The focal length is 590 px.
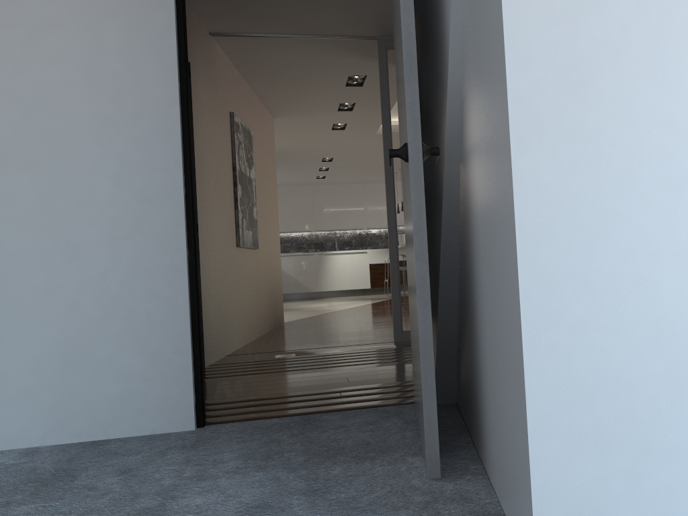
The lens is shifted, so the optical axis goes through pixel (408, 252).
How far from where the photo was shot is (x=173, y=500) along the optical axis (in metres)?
1.66

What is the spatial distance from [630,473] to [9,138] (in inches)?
96.6

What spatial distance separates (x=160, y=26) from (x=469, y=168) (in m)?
1.53

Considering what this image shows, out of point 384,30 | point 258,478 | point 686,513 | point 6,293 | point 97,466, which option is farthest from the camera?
point 384,30

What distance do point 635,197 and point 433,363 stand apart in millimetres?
800

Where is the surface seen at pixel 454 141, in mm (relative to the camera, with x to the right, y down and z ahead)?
(148, -358, 1911)

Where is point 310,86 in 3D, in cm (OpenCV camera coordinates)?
(-100, -170, 605)

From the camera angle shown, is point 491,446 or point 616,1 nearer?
point 616,1

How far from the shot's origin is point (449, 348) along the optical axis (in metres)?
2.43

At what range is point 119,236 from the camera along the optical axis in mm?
2368

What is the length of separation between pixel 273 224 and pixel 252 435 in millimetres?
4792

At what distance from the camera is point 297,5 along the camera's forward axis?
419cm

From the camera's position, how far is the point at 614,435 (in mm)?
1130

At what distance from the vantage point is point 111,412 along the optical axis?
2.34 metres

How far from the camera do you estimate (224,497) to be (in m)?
1.66

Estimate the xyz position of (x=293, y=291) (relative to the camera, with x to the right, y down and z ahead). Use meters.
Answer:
(-2.46, 0.83, 12.58)

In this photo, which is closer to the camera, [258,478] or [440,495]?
[440,495]

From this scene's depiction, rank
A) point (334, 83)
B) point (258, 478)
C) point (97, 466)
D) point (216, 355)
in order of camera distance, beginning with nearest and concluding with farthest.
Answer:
1. point (258, 478)
2. point (97, 466)
3. point (216, 355)
4. point (334, 83)

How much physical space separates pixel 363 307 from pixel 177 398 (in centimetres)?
679

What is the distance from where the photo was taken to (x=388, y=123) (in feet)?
15.9

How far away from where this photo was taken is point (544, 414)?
1124mm

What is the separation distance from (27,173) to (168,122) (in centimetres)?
56

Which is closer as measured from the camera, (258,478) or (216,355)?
(258,478)
